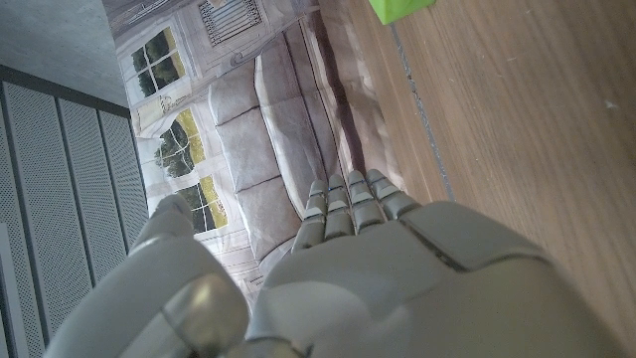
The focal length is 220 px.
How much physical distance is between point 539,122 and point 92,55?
1.69 m

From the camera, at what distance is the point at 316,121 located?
608mm

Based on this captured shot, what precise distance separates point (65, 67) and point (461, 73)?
174.1 cm

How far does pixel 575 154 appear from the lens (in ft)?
0.44

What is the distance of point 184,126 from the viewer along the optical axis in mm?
668

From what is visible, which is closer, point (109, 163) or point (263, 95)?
point (263, 95)

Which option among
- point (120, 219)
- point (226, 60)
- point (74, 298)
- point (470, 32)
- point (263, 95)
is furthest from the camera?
point (120, 219)

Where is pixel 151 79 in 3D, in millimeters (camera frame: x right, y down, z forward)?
(-570, -343, 780)

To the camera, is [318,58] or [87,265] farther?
[87,265]

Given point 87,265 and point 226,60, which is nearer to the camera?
point 226,60

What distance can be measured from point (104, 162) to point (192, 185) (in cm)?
102.1

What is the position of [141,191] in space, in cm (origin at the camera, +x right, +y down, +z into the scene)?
(-115.7, 4.0, 149.2)

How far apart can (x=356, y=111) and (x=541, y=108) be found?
48.0cm

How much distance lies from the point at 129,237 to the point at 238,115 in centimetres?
125.3

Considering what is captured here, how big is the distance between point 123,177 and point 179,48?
1062 mm

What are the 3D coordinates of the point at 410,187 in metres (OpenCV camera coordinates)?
(0.238, 0.006, 0.538)

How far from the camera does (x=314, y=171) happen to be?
61.0cm

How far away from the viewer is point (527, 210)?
0.609 feet

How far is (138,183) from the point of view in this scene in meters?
1.49

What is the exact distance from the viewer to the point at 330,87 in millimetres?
616

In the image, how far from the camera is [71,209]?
43.41 inches

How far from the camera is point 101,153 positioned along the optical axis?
1315mm

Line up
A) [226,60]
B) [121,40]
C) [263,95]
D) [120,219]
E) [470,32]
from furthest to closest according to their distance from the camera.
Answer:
[120,219] → [121,40] → [226,60] → [263,95] → [470,32]
